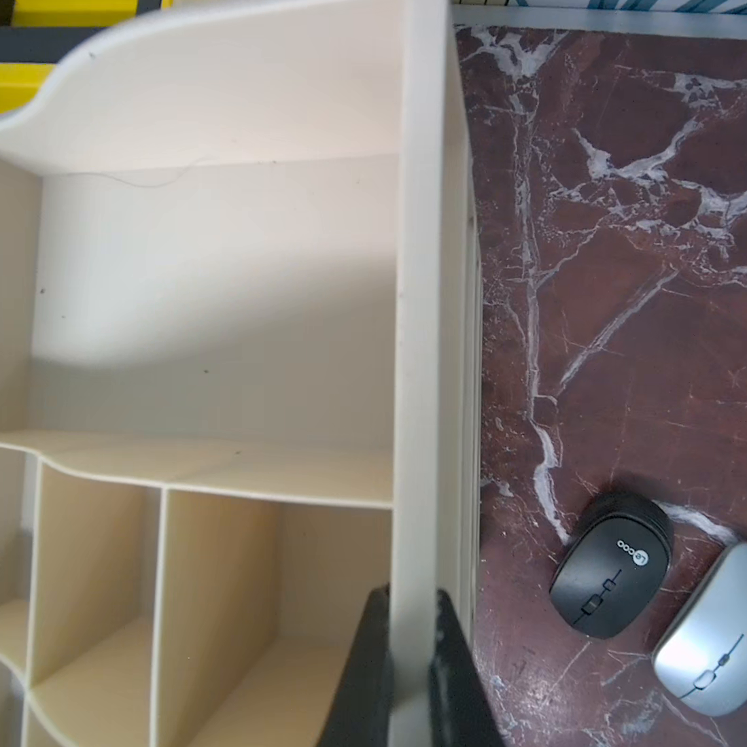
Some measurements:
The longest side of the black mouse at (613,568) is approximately 3.9 inches.
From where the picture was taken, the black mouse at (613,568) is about 12.2 inches away.
